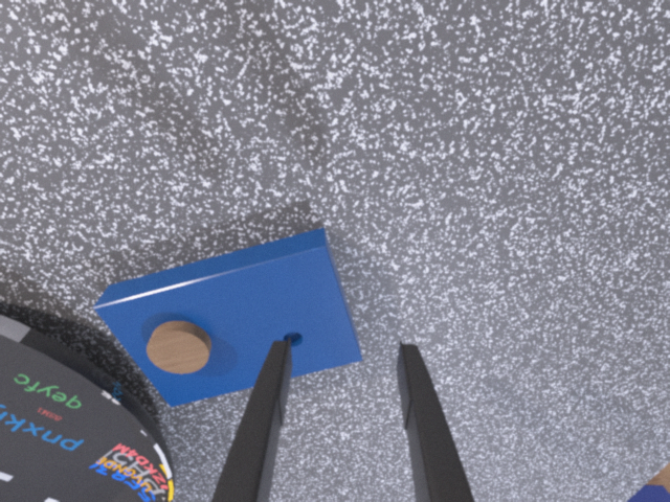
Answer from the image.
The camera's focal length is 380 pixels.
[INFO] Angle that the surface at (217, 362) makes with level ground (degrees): 0 deg
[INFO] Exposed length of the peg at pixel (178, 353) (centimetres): 0.6 centimeters
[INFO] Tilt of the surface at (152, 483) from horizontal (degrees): 27 deg
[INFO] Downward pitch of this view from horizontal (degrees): 59 deg
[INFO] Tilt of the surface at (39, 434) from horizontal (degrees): 0 deg
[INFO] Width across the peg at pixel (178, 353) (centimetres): 2.6 centimeters
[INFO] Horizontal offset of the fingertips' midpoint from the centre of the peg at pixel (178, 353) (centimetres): 7.4 centimeters
